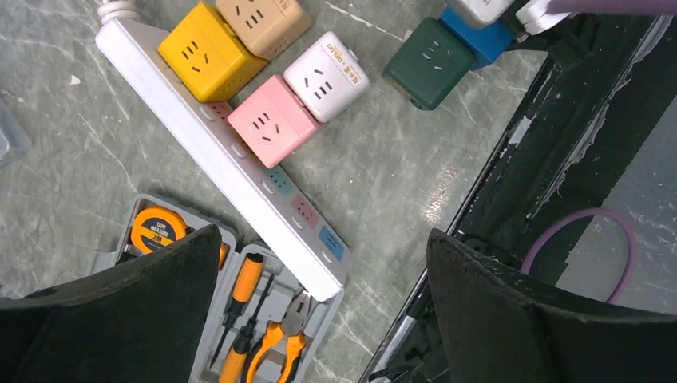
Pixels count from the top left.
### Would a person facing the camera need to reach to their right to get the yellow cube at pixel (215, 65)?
yes

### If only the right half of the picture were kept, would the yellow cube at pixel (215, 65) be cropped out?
yes

